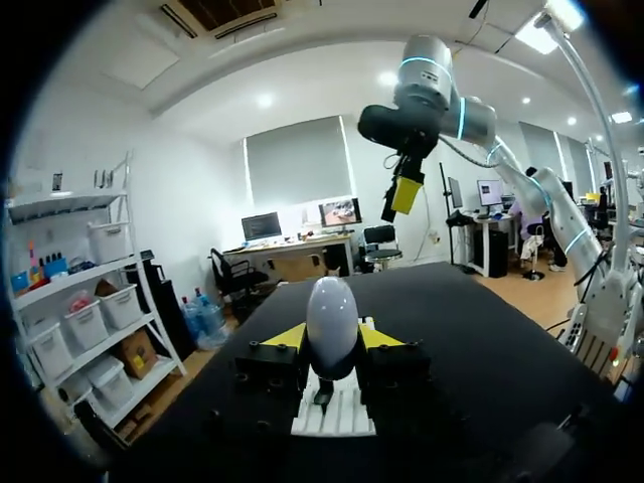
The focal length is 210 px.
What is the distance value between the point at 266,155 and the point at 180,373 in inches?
118.78

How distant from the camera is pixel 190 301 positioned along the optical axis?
1747 mm

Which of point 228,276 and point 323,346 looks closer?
point 323,346

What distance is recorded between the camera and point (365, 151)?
108.90 inches

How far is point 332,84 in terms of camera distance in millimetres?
1867

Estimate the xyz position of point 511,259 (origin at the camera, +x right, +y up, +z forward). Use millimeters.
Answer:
(2766, -207, 2390)

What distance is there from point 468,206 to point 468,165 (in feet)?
2.083

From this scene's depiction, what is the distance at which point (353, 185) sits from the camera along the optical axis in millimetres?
2867

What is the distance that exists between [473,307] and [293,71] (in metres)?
2.275

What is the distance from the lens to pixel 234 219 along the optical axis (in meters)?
3.033

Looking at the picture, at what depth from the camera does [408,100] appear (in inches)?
9.29

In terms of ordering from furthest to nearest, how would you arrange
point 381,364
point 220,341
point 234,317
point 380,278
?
point 234,317, point 220,341, point 380,278, point 381,364

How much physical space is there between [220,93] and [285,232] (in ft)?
6.956

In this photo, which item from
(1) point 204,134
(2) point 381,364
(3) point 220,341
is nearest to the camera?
(2) point 381,364

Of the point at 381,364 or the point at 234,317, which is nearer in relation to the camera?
the point at 381,364

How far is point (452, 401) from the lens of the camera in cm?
18.4

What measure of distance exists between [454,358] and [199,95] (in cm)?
257.6

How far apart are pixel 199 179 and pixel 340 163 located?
1.950m

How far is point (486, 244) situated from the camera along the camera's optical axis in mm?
2001

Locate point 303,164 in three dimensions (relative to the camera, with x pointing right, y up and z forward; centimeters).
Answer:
(-41.3, 117.4, 289.8)

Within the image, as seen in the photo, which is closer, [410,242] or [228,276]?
[228,276]

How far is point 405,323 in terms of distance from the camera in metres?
0.411

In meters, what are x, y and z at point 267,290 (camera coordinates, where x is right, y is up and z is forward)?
(-0.877, -0.605, 2.738)
